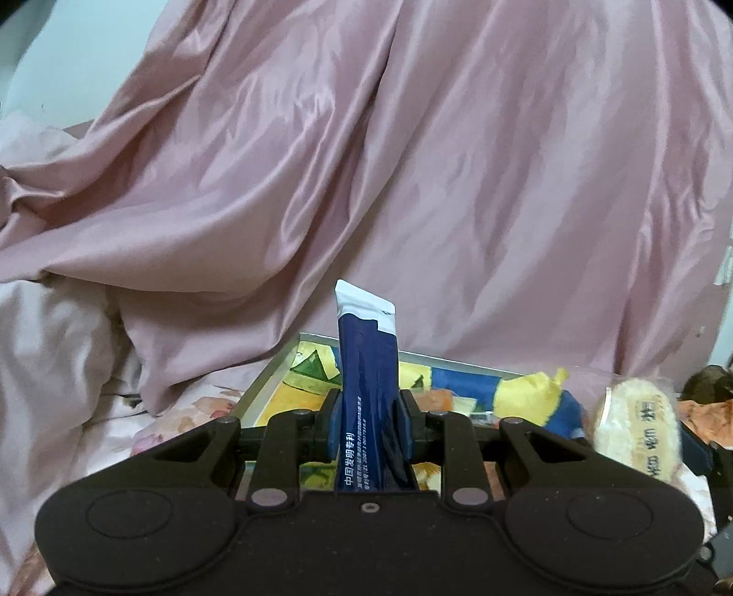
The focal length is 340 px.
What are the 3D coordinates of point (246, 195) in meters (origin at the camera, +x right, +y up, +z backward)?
(-0.110, 0.106, -0.276)

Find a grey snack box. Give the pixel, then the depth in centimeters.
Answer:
(268, 383), 32.6 centimeters

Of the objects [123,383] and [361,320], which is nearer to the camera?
[361,320]

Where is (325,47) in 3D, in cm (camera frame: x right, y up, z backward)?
(-5.7, 34.2, -33.4)

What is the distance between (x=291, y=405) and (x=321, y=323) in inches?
6.50

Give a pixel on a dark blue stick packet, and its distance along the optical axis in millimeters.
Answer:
[367, 367], 165 millimeters

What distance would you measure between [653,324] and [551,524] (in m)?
0.66

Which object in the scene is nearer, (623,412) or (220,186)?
(623,412)

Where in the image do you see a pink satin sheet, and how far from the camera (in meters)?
[412,184], 0.461 meters

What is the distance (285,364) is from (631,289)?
0.63 metres

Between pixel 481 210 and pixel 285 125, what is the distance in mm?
284

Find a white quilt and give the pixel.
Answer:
[51,376]

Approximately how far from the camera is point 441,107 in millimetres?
428

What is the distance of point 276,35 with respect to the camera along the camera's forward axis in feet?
1.03

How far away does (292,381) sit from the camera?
14.57 inches

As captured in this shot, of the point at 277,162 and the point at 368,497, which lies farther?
the point at 277,162

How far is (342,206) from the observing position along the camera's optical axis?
0.36m

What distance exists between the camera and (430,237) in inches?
18.42

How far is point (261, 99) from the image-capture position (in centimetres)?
33.5

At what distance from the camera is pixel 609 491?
2.02 inches

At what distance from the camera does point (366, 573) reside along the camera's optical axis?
0.04 metres
